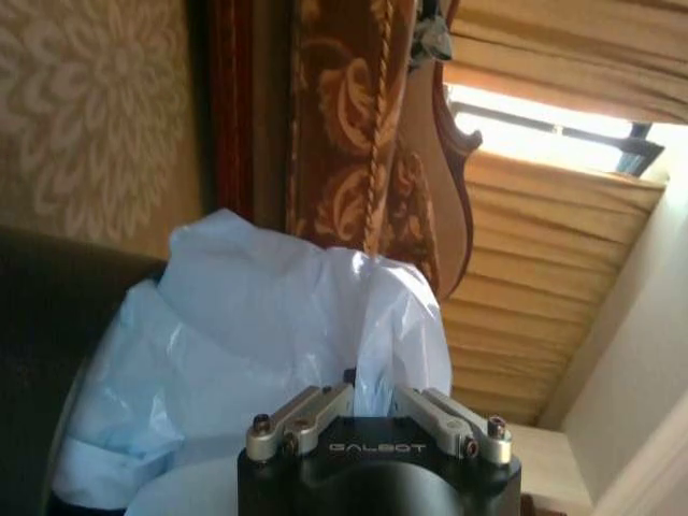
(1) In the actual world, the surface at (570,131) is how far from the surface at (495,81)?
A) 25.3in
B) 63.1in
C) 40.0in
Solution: A)
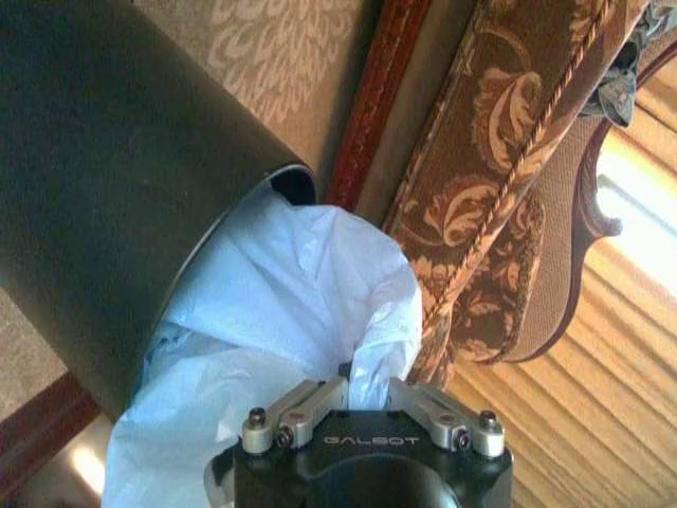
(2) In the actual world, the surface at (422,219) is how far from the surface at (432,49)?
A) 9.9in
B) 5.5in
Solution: A)
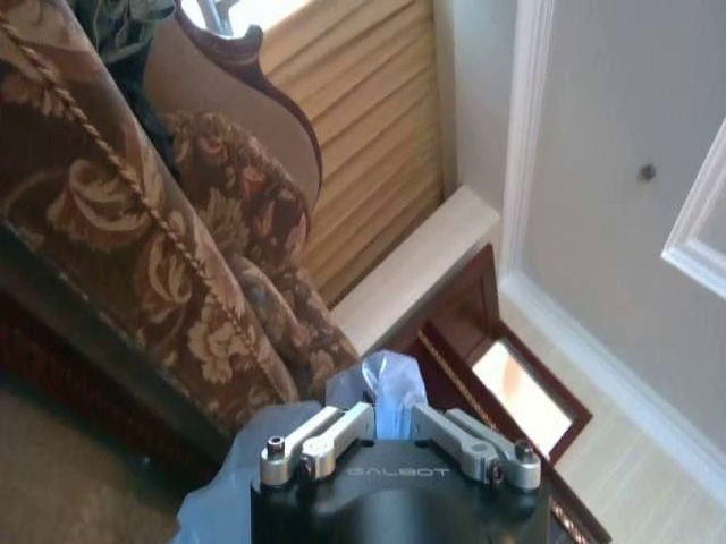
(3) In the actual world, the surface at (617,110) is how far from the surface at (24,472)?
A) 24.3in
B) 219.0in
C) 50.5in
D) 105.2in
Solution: D)
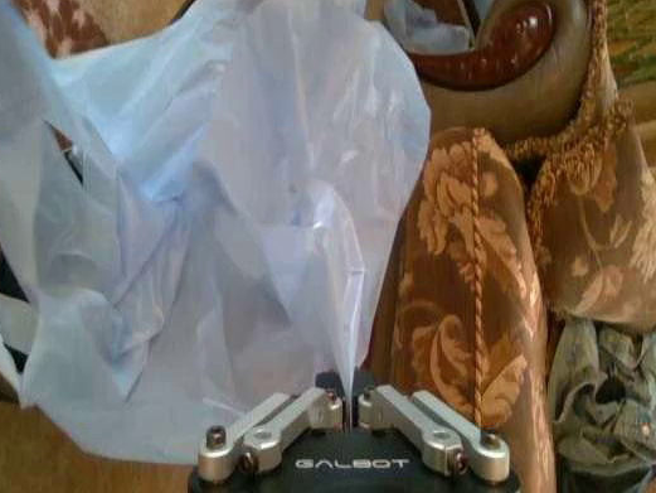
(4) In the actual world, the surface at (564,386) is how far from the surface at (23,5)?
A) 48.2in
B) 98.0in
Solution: A)
